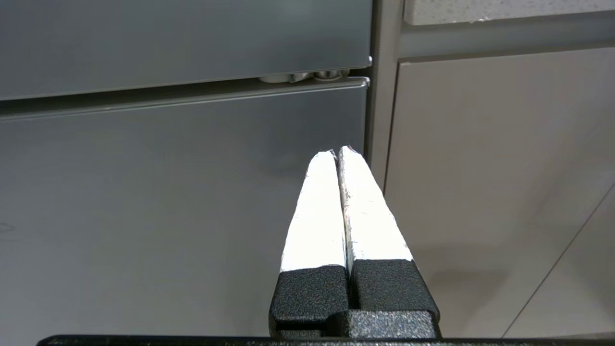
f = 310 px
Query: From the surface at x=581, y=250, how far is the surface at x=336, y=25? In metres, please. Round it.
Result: approximately 0.58 metres
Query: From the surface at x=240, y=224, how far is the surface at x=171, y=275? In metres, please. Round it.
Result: approximately 0.11 metres
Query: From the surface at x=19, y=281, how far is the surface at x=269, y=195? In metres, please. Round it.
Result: approximately 0.29 metres
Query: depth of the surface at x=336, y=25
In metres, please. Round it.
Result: approximately 0.20 metres
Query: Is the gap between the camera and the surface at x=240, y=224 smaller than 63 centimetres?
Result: yep
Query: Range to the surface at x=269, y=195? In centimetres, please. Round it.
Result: approximately 28 centimetres
